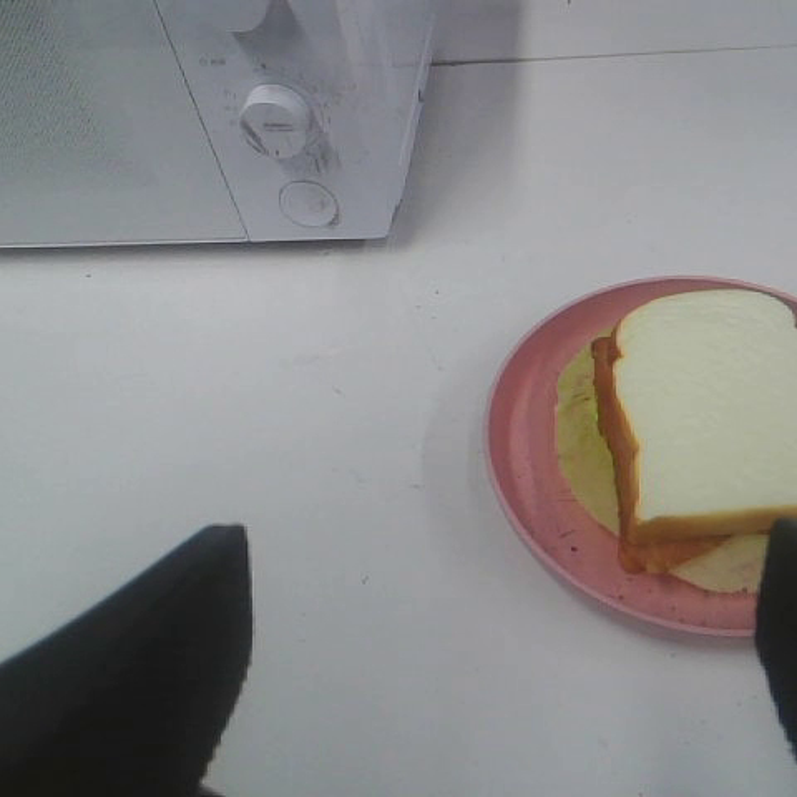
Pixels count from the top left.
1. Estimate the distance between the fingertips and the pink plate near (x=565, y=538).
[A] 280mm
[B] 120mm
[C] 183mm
A
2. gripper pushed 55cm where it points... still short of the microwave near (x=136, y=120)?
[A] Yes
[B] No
B
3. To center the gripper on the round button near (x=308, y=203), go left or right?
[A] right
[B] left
B
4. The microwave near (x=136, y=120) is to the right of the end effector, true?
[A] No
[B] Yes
A
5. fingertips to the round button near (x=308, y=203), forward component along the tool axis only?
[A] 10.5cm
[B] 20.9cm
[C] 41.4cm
C
